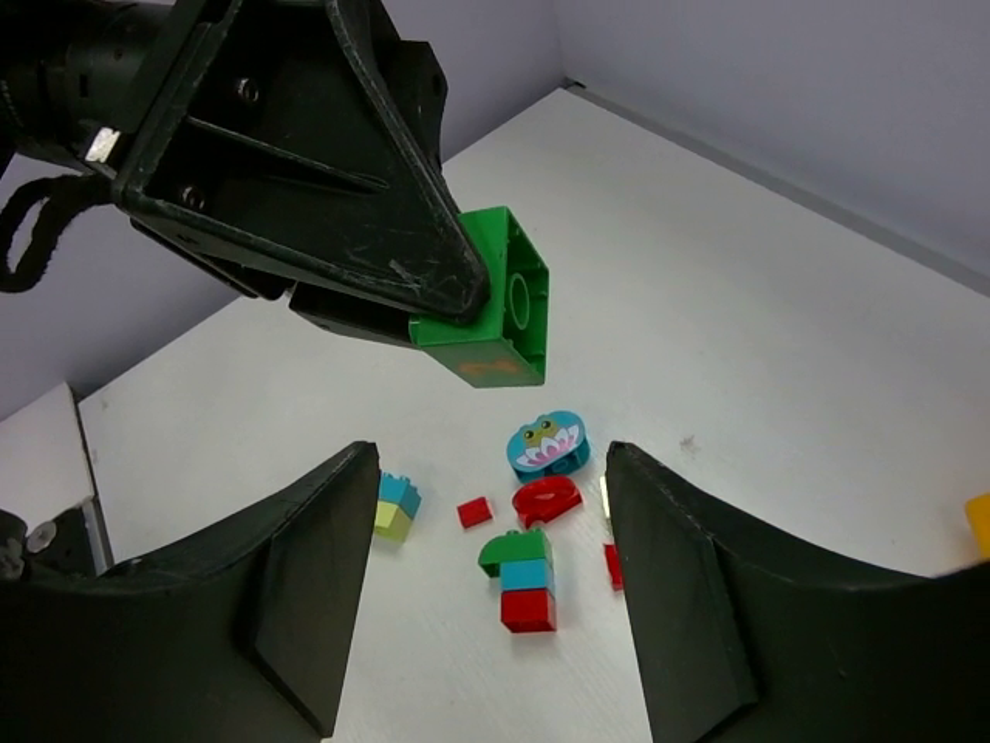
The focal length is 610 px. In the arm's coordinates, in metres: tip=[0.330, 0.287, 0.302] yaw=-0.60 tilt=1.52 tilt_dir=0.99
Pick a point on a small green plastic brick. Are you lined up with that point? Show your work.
Small green plastic brick: at (531, 545)
Where the gripper would land if it went straight down: (605, 688)
Gap right in the image ≈ -0.038 m
Gap up in the image ≈ 0.084 m
Image right, in the arm's axes = (cos(yaw), sin(yaw)) = (cos(-0.60), sin(-0.60)) = (0.825, -0.565)
Image up, in the arm's axes = (-sin(yaw), cos(yaw)) = (0.565, 0.825)
Move = gap right * image right + gap up * image up = -0.038 * (0.825, -0.565) + 0.084 * (0.565, 0.825) = (0.016, 0.091) m
New position = tip + move = (0.330, 0.287) + (0.016, 0.091) = (0.346, 0.378) m
Length of the move = sqrt(0.016^2 + 0.091^2) = 0.092 m
Lined up (within 0.02 m)? 0.092 >= 0.02, so no
